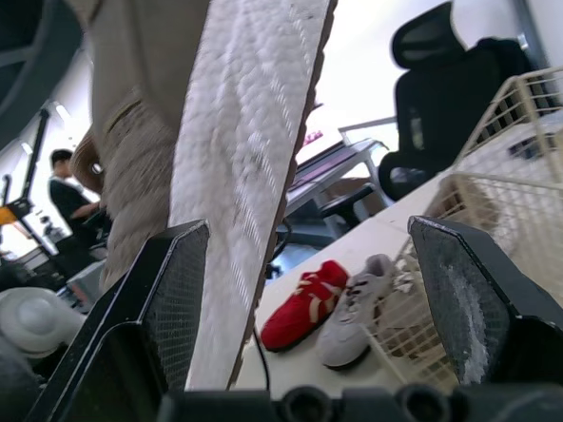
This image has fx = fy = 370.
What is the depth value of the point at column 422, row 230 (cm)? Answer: 9.7 cm.
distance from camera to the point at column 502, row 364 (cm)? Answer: I'd estimate 6.2 cm.
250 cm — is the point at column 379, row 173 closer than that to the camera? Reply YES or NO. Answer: YES
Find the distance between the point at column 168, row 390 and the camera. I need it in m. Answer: Maybe 0.067 m.
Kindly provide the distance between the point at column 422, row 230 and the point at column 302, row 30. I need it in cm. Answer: Around 10.1 cm, point to point.
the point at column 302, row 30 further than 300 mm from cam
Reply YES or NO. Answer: NO
